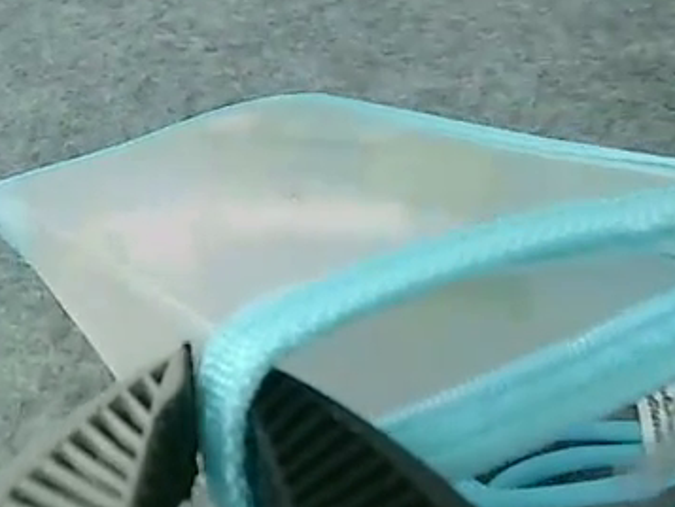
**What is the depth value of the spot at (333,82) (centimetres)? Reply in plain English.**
Approximately 31.6 cm.

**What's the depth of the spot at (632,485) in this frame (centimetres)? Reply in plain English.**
Somewhere near 21.2 cm.

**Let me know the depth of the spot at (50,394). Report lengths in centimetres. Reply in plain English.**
The spot at (50,394) sits about 23.6 cm away.

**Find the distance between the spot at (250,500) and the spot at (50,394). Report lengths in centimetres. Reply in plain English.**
Around 14.0 cm.

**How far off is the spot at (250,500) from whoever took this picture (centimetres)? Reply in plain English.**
11.3 cm from the camera.

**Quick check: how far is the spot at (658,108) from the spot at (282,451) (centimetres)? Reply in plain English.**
About 23.8 cm, straight-line.

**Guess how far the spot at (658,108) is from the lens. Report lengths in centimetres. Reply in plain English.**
Around 29.7 cm.

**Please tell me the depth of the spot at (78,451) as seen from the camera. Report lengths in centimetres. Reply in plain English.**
It's about 9.8 cm away.

